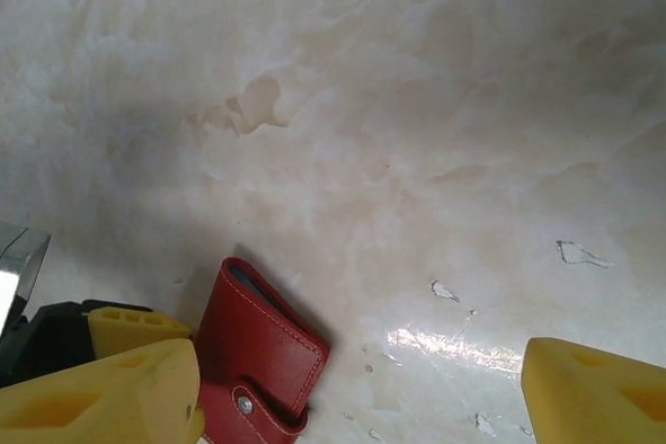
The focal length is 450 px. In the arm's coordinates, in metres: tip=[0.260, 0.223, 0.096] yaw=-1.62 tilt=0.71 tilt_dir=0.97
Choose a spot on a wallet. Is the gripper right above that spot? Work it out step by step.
Wallet: pixel (260, 356)
Going straight down, the gripper lands at: (496, 269)
Offset right in the image ≈ -0.109 m
Offset up in the image ≈ -0.058 m
Image right, in the arm's axes = (cos(yaw), sin(yaw)) = (cos(-1.62), sin(-1.62)) = (-0.049, -0.999)
Image up, in the arm's axes = (-sin(yaw), cos(yaw)) = (0.999, -0.049)
Move = offset right × image right + offset up × image up = -0.109 × (-0.049, -0.999) + (-0.058) × (0.999, -0.049) = (-0.053, 0.112) m
Goal = tip + move = (0.260, 0.223) + (-0.053, 0.112) = (0.207, 0.335) m
Distance to move = √((-0.053)² + 0.112²) = 0.124 m
Lined up (within 0.02 m)? 0.124 ≥ 0.02, so no
